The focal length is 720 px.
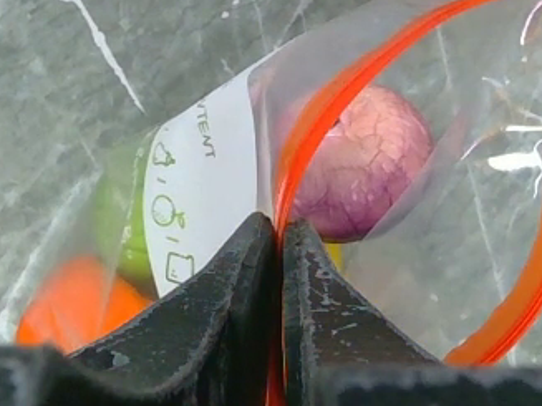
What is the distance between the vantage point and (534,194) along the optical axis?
0.396 metres

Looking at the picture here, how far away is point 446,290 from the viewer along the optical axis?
0.383 metres

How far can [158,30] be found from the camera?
1.337 ft

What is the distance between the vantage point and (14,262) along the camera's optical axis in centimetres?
37.5

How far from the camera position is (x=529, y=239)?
39.0cm

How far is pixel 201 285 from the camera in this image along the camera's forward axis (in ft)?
0.341

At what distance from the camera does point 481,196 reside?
1.295 ft

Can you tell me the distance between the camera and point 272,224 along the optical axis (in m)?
0.140

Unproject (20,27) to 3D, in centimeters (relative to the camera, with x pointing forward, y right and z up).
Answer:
(40.3, -14.1, 10.0)

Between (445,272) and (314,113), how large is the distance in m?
0.237

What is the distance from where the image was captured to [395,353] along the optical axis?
79 mm

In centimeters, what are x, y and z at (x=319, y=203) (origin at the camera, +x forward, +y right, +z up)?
(27.4, 1.9, 0.0)

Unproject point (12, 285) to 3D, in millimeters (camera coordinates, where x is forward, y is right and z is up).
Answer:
(372, -130, -41)
